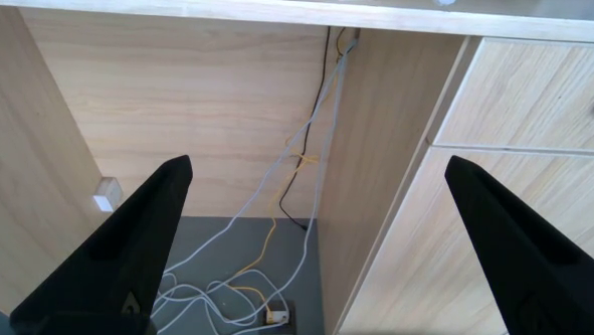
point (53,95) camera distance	89.6 cm.
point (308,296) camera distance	112.5 cm.
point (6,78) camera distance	75.3 cm.
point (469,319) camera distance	74.7 cm.
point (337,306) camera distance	86.2 cm.
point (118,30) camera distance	81.7 cm.
